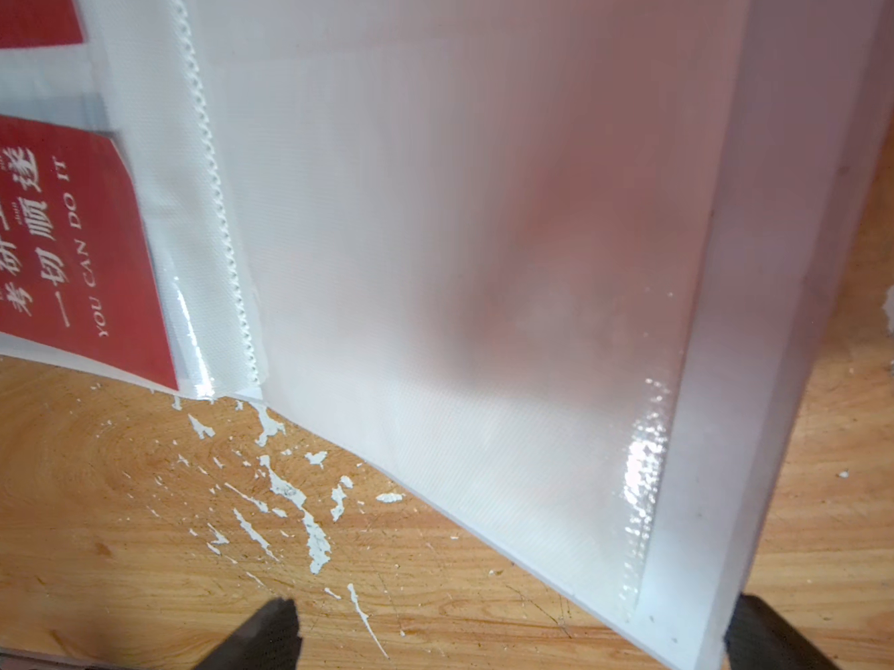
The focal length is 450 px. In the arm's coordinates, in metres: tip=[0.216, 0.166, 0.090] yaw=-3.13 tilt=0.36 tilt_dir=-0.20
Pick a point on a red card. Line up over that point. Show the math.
Red card: at (20, 189)
Where the gripper would land: (593, 435)
Offset right in the image ≈ -0.193 m
Offset up in the image ≈ 0.075 m
Image right, in the arm's axes = (cos(yaw), sin(yaw)) = (cos(-3.13), sin(-3.13)) = (-1.000, -0.012)
Image up, in the arm's axes = (-sin(yaw), cos(yaw)) = (0.012, -1.000)
Move = offset right × image right + offset up × image up = -0.193 × (-1.000, -0.012) + 0.075 × (0.012, -1.000) = (0.194, -0.073) m
Goal = tip + move = (0.216, 0.166) + (0.194, -0.073) = (0.410, 0.093) m
Length of the move = √(0.194² + (-0.073)²) = 0.207 m
Lined up already (within 0.02 m)? 0.207 ≥ 0.02, so no
